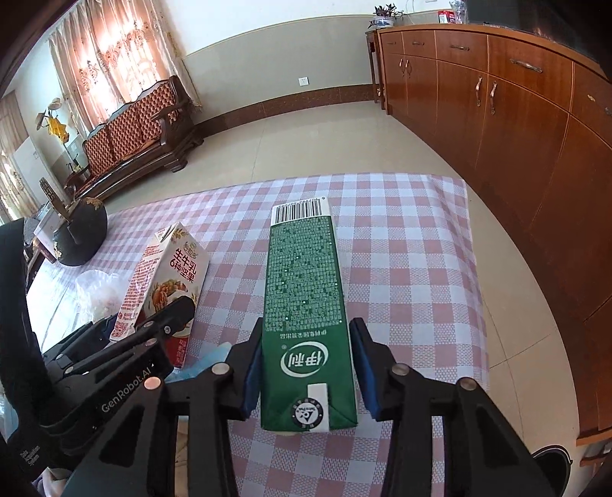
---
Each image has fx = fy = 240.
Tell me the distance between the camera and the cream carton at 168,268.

15.2 centimeters

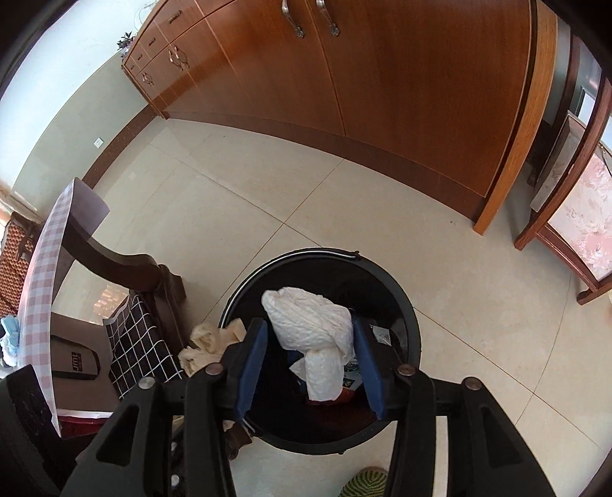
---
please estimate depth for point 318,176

66.1 centimeters

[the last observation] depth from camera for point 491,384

32.7 centimeters

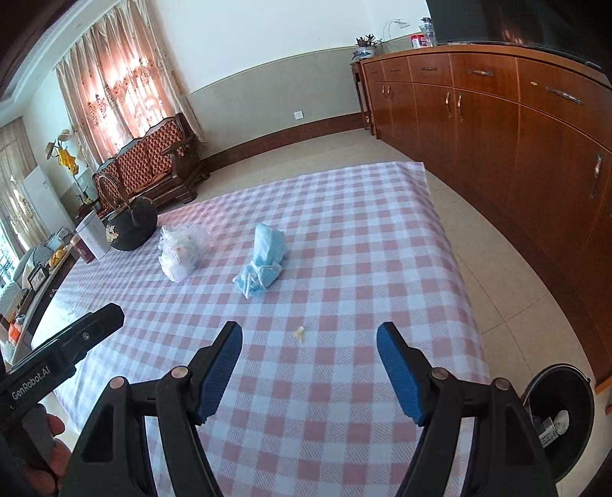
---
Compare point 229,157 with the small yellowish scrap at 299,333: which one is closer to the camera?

The small yellowish scrap at 299,333

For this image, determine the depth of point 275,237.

22.4 centimeters

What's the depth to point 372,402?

13.0 centimeters

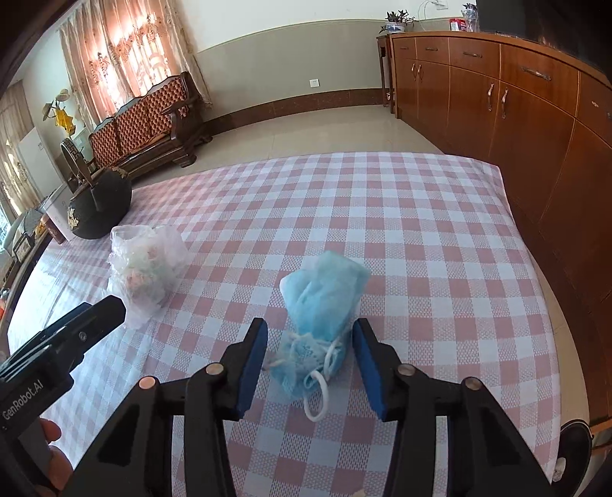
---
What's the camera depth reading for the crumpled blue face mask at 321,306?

10.3 centimeters

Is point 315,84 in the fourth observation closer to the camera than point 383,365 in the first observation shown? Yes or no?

No

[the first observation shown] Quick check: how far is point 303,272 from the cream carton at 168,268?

10.8 centimeters

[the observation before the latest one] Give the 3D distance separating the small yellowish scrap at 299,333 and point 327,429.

8.1 centimeters

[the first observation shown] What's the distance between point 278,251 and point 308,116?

213.0 centimeters

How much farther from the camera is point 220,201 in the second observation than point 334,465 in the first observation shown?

64.9 centimeters

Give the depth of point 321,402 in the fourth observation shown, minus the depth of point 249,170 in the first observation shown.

-120.1 centimeters

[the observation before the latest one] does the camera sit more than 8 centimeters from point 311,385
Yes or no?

Yes

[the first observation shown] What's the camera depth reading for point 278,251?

12.4 centimeters

